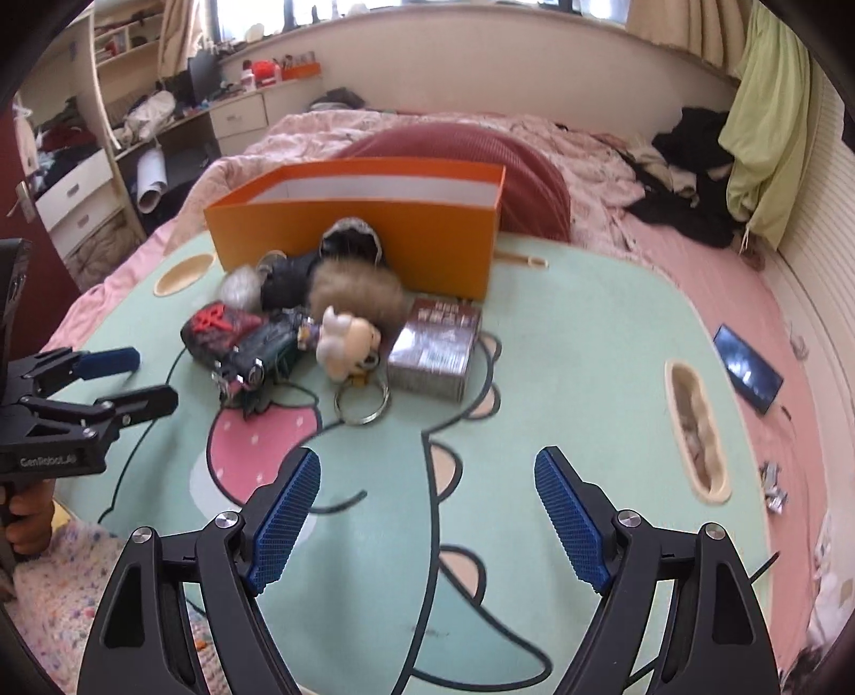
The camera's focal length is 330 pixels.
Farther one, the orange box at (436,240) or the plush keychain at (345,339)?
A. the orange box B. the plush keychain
A.
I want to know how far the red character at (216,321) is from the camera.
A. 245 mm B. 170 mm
B.
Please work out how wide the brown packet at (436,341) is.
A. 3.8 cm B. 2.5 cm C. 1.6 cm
A.
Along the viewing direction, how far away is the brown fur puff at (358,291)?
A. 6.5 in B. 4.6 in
A.
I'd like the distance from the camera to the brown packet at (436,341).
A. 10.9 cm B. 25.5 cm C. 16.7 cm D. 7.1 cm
C.
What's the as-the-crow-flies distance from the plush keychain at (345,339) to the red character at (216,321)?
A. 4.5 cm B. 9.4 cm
B.
